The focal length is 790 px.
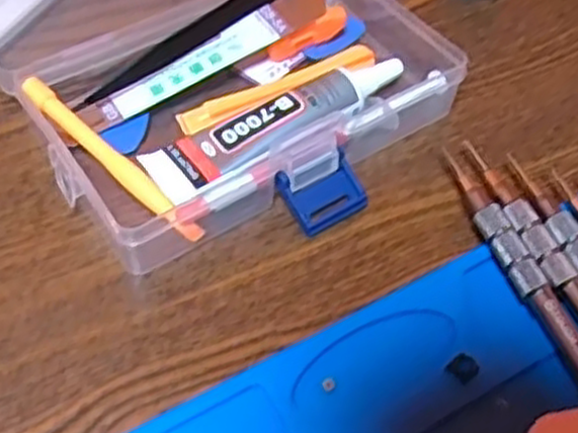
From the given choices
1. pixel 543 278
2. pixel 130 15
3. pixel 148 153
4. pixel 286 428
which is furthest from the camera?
pixel 130 15

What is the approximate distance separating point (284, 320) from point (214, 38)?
0.393 ft

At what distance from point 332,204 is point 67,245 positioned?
91 millimetres

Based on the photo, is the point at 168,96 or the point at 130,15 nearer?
the point at 168,96

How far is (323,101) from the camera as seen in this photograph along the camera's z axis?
284 millimetres

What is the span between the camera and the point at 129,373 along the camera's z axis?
0.24m

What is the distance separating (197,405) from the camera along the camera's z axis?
231mm

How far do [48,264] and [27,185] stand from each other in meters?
0.04

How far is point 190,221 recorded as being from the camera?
265 mm

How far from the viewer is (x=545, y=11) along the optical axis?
35.2 cm

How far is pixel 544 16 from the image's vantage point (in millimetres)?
350

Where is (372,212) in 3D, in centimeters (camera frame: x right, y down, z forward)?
(2.9, -0.1, 27.9)

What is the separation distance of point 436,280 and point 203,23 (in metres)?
0.14

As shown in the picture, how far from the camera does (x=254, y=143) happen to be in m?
0.28

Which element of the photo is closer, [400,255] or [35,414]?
[35,414]

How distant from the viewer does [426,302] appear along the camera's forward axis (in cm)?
25.5

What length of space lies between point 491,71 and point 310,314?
13.9cm

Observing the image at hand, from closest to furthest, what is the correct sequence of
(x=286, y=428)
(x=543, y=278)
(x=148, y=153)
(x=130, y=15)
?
1. (x=286, y=428)
2. (x=543, y=278)
3. (x=148, y=153)
4. (x=130, y=15)

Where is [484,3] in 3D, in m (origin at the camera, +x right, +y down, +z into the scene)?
(0.086, -0.094, 0.352)

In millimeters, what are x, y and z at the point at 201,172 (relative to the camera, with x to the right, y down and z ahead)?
(-30, -15, 269)

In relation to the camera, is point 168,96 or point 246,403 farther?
point 168,96

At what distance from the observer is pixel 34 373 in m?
0.23

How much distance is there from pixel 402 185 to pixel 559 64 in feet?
0.32
